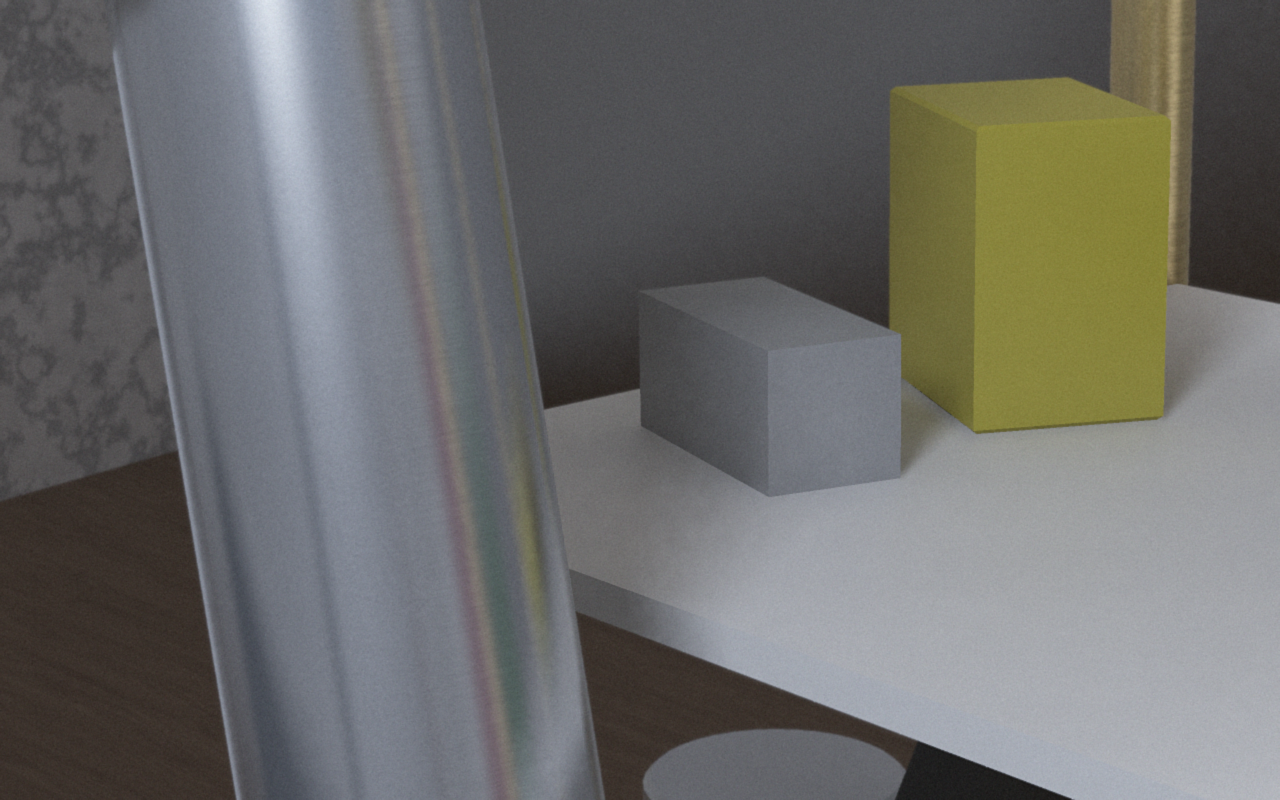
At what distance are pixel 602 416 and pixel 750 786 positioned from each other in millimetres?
250

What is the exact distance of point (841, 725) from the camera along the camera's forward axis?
11.795ft

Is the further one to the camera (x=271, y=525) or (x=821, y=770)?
(x=821, y=770)

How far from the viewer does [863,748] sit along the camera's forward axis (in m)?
0.850

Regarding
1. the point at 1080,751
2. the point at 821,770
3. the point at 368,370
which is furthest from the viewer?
the point at 821,770

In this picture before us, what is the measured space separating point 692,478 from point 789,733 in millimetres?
319

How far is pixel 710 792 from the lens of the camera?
821 millimetres

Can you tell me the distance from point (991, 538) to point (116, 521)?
4022 mm

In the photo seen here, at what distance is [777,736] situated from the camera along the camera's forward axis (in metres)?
0.860

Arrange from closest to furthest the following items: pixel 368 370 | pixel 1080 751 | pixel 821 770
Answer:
pixel 368 370
pixel 1080 751
pixel 821 770

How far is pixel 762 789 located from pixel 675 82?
11.556 feet

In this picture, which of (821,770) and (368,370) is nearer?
(368,370)

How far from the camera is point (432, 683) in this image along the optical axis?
1.298 ft

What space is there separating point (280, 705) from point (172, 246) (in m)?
0.061

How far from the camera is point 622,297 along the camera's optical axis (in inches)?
175.06

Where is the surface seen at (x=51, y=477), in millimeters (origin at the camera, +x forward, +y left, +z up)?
(4634, 884, -116)

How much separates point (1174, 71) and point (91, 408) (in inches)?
161.31

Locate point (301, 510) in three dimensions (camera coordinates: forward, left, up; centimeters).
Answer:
(39.4, 4.3, -1.4)

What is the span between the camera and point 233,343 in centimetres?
39.5

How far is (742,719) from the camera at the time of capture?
11.877ft

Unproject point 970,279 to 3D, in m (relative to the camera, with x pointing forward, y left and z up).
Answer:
(0.575, -0.062, 0.022)

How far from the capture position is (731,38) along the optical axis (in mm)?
4223
